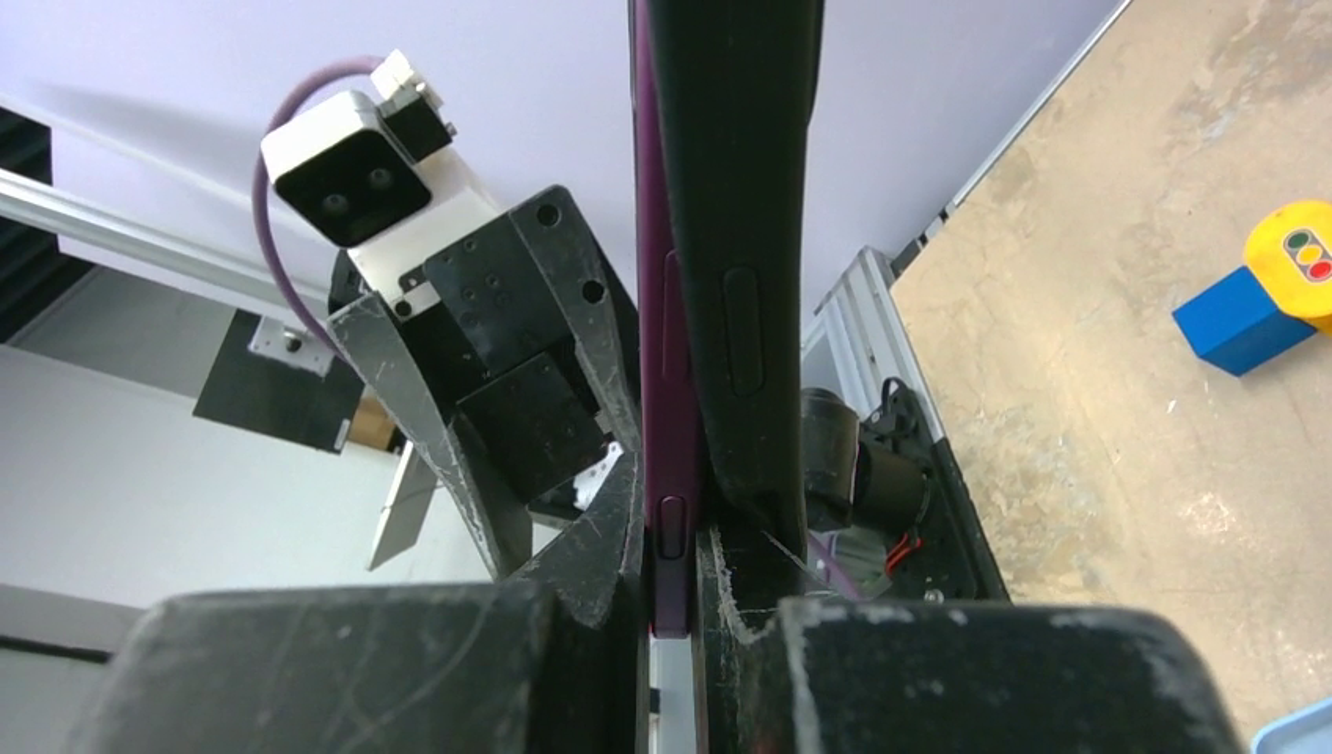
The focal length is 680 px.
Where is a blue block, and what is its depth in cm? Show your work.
Position in the image: (1236, 329)
Edges: (1216, 282), (1267, 358)
Span in the image = √((1267 − 1216)² + (358 − 282)²) = 92 px
Real span ≈ 4.3 cm
Depth = focal length × real span ÷ span in the image = 680 × 4.3 ÷ 92 = 31.8 cm
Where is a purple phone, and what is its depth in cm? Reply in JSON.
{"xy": [673, 456], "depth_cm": 9.2}
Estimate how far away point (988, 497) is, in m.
0.468
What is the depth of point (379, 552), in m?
1.211
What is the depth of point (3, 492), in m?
2.227
